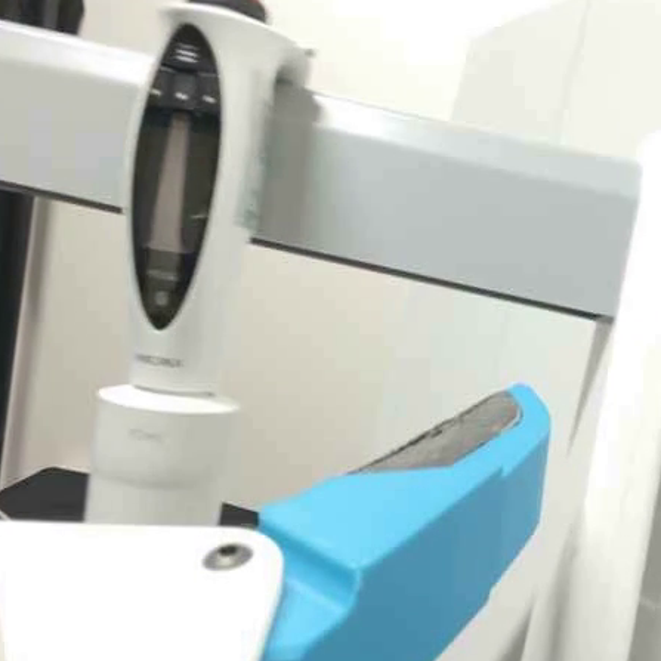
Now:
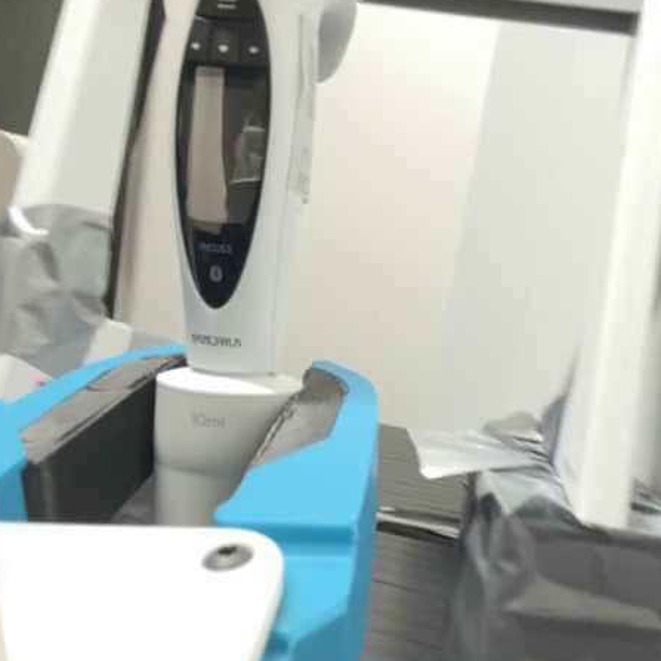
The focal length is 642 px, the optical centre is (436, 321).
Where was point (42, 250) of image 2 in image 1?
out of view
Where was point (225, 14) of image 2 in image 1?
moved
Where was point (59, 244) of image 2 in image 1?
out of view
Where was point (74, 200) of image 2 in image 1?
out of view
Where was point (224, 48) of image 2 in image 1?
moved
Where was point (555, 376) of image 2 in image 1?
[484, 651]
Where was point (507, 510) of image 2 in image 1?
out of view
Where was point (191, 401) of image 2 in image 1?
moved
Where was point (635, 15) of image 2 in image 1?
[604, 312]
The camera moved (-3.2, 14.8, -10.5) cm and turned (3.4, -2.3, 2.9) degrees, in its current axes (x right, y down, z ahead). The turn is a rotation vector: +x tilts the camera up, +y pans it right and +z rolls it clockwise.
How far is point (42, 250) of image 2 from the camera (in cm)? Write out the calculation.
Match in image 1: out of view, so can't triangulate
Estimated depth ≈ 29.9 cm
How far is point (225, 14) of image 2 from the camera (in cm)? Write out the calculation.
Match in image 1: it moved, so can't triangulate
Estimated depth ≈ 10.3 cm
